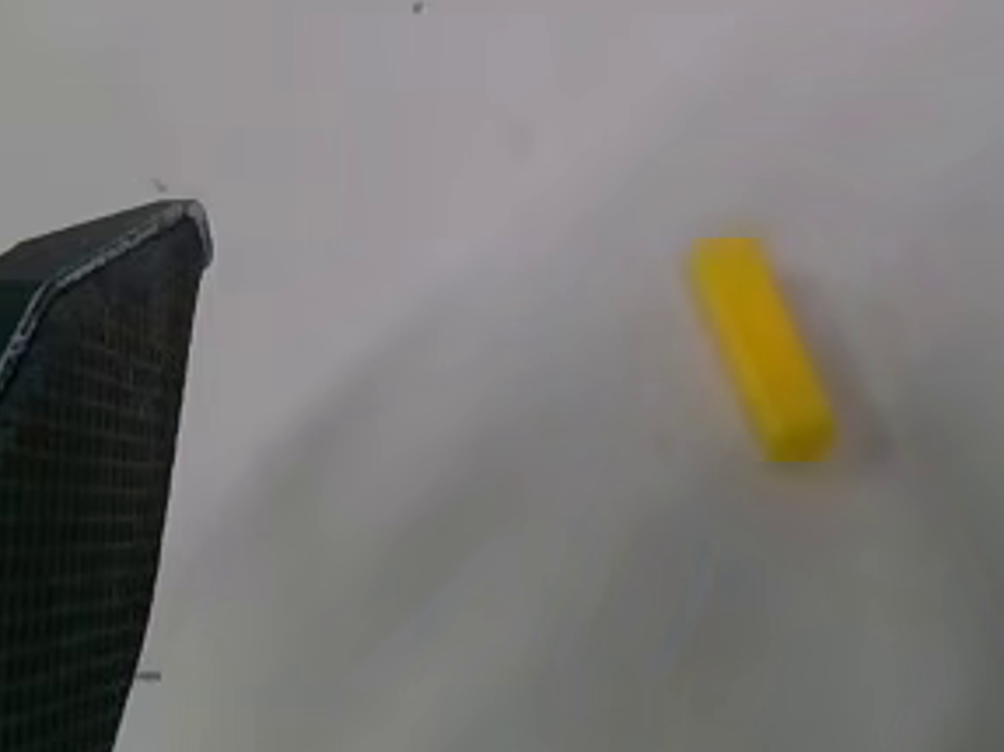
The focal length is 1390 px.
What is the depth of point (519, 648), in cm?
17.1
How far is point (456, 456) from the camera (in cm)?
19.3
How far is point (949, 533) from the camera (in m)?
0.179
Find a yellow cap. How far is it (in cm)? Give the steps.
Pixel: (732, 278)
Endpoints: (716, 240), (810, 458)
Size in pixels = √((810 - 716)² + (458 - 240)²) = 237 px
Actual size ≈ 3.5 cm
Distance from the camera = focal length · actual size / size in pixels = 1390 · 3.5 / 237 = 20.5 cm
